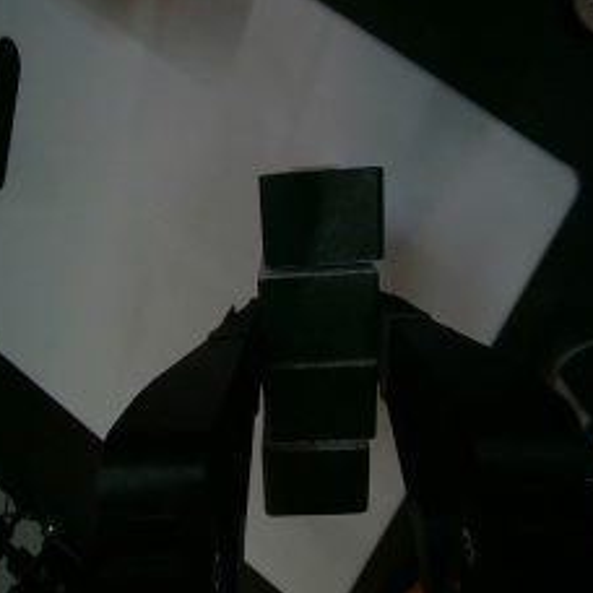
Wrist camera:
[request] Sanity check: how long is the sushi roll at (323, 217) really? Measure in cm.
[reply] ~3.5 centimeters
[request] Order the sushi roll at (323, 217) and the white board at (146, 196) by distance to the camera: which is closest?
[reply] the sushi roll
